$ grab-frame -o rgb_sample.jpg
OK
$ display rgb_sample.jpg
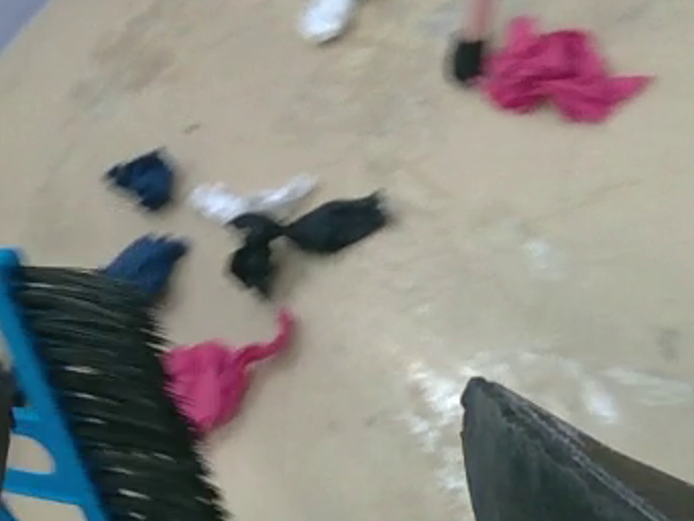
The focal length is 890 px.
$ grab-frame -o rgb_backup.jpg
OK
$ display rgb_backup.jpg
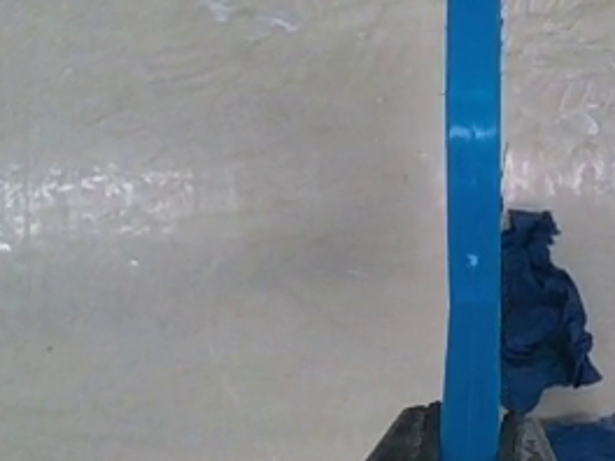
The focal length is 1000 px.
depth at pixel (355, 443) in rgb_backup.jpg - 0.297 m
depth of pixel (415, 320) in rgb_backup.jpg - 0.296 m
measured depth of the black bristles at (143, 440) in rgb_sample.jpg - 0.179 m
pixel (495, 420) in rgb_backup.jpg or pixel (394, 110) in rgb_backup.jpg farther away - pixel (394, 110) in rgb_backup.jpg
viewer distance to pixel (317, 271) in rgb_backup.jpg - 0.298 m
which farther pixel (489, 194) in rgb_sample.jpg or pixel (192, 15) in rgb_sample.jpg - pixel (192, 15) in rgb_sample.jpg
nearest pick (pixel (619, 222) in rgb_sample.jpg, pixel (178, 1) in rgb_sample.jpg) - pixel (619, 222) in rgb_sample.jpg
